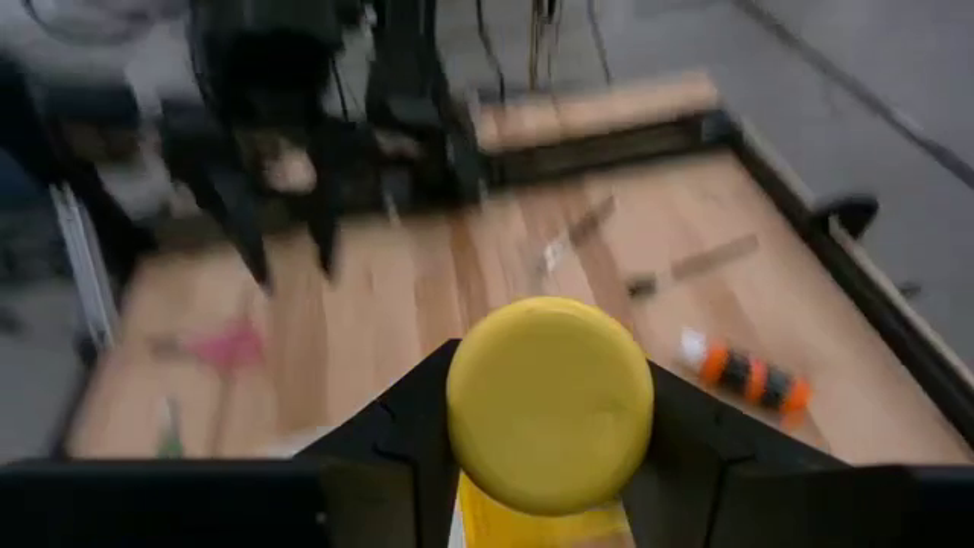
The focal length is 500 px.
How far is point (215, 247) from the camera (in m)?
0.593
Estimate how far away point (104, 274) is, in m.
0.528
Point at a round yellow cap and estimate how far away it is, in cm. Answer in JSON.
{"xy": [550, 381], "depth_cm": 7.6}
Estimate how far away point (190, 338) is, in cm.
50.6
